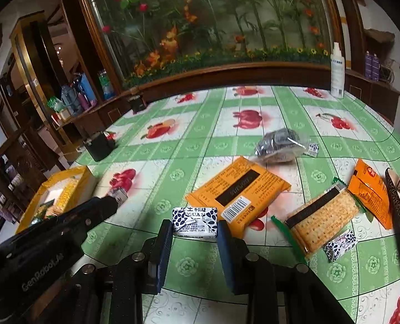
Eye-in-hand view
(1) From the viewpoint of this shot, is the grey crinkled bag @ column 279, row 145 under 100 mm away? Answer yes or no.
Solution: No.
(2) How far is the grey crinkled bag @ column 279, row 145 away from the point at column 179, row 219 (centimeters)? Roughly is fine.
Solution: 14 cm.
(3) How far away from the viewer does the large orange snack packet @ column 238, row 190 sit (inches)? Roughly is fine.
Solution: 7 in.
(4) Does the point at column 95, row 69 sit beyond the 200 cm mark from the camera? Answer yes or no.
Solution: No.
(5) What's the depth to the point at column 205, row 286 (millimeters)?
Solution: 124 mm.
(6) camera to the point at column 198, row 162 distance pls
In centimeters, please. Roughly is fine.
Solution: 26 cm.
